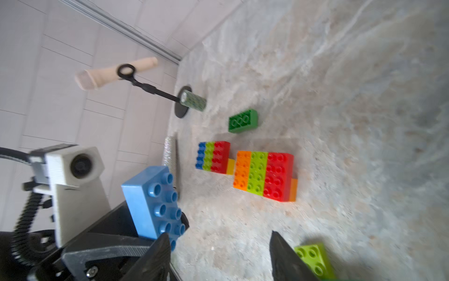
Is the dark green brick at (242, 121) to your left, gripper-wise?
No
Robot hand: nearer to the blue brick at (155, 204) or to the smaller blue-lime-red slab at (214, 157)?
The blue brick
Give me the range from the camera to the orange-lime-red slab at (263, 176).
Roughly 253 millimeters
Side of the orange-lime-red slab at (263, 176) with respect to the end effector: left or right?
Right
